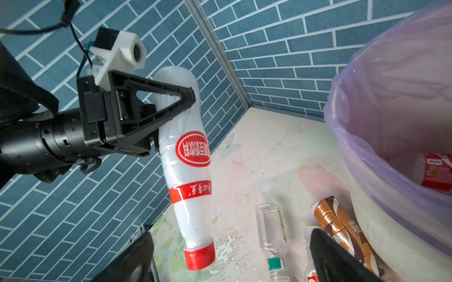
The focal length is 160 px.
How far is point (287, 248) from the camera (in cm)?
36.2
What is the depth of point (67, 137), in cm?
14.8
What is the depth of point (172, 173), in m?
0.15
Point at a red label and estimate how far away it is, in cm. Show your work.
Position in the image: (192, 146)
Edge pixels: (193, 131), (193, 166)
Size in pixels = 166 - 131 = 35 px
True size ~ 3.3 cm
Depth = focal length * true size / size in pixels = 160 * 3.3 / 35 = 15.1 cm
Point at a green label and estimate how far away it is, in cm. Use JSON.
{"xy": [273, 261], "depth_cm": 34.1}
